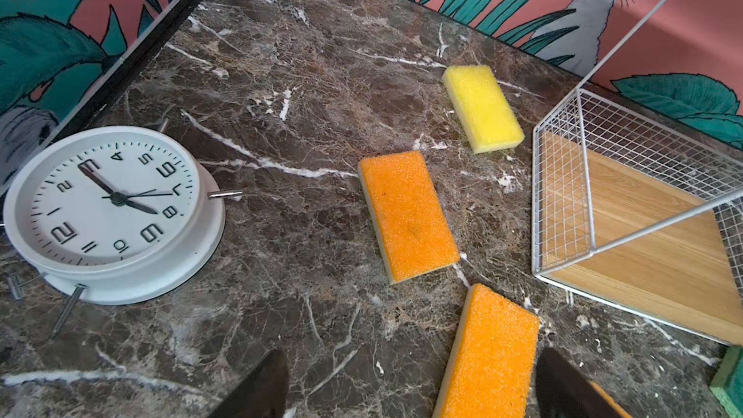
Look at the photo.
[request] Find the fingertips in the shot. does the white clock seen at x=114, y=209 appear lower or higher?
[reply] Higher
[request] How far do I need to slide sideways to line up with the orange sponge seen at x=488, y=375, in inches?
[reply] Right by 2.5 in
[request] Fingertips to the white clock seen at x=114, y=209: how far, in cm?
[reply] 23.3 cm
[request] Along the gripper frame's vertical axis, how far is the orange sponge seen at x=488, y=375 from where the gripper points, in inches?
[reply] Down by 6.4 in
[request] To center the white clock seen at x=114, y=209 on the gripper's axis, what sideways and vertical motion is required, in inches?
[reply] Left by 7.8 in and down by 0.8 in
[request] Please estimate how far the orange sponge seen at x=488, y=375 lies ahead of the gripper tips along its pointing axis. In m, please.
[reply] 0.105 m
